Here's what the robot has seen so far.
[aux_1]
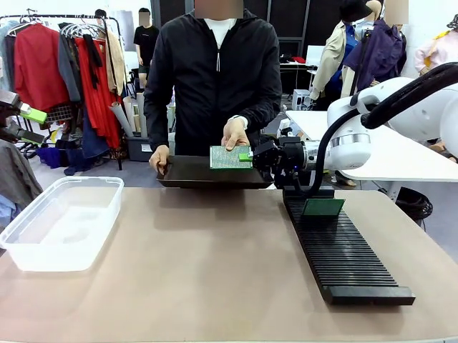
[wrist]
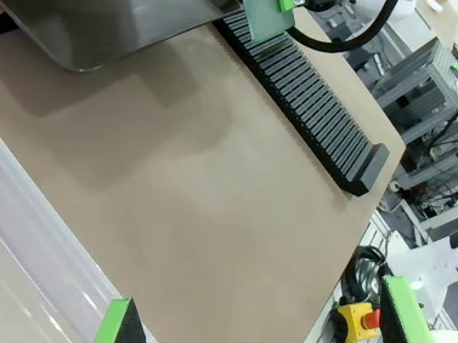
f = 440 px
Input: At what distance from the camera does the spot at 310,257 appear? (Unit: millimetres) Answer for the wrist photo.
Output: Roughly 691 mm
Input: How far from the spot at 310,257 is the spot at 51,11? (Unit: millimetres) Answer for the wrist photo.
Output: Roughly 527 mm
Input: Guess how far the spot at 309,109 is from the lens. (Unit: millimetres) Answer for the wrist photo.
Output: Roughly 848 mm
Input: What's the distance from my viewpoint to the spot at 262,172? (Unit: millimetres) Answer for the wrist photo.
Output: Roughly 710 mm
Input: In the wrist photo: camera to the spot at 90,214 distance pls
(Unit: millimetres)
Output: Roughly 489 mm
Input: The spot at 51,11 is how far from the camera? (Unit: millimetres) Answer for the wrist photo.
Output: Roughly 497 mm
